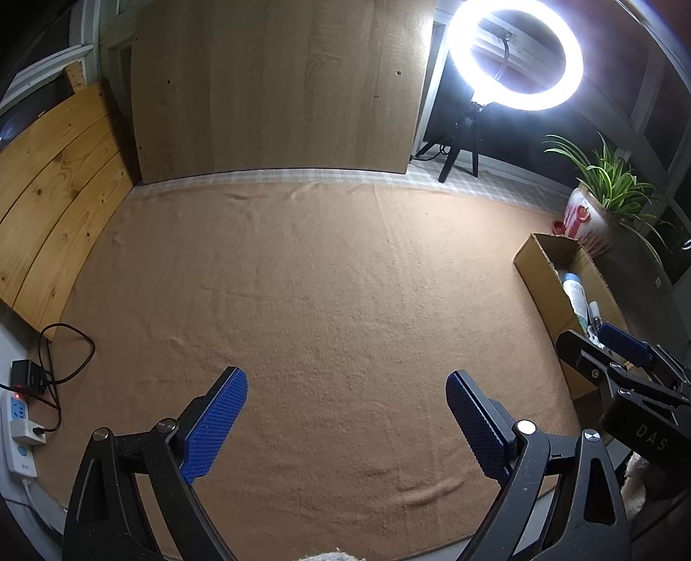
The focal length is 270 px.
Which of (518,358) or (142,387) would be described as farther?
(518,358)

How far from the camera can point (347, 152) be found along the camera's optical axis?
454mm

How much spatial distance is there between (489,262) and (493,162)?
0.45 meters

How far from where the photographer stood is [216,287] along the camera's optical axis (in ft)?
0.96

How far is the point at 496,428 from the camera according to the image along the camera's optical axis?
2.66 inches

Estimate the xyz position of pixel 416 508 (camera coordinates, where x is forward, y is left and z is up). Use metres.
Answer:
(0.181, -0.064, -0.197)

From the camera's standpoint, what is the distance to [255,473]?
0.613ft

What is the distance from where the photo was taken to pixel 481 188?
20.80 inches

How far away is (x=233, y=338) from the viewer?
0.850 feet

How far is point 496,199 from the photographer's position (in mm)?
514

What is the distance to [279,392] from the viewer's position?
0.23 metres

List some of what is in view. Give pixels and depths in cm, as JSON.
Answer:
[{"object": "box", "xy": [540, 276], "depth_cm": 32.5}]

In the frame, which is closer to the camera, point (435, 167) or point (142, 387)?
point (142, 387)

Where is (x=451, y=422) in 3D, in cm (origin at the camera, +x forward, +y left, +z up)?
(23.4, -10.6, -12.9)

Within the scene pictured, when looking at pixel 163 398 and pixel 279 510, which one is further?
pixel 163 398

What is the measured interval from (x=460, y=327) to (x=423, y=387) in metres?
0.09

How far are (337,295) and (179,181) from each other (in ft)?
1.32

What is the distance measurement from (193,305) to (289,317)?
11.7 cm
